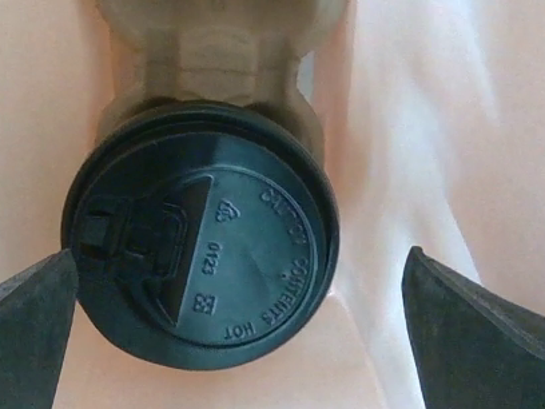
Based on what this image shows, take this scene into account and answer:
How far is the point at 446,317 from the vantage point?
0.120 metres

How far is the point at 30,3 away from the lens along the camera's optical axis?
0.257 m

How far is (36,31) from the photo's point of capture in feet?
0.862

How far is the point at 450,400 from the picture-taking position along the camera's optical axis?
119mm

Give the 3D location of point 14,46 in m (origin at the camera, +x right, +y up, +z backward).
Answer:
(-0.122, 0.074, -0.263)

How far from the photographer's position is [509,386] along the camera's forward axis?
0.093 meters

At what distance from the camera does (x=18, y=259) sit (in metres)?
0.310

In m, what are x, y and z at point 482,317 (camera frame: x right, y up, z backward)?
(0.037, -0.020, -0.103)

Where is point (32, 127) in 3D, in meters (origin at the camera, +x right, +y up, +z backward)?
(-0.120, 0.038, -0.282)

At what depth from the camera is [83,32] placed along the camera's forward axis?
0.881 ft

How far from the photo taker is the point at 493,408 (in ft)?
0.325

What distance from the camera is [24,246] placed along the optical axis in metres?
0.308
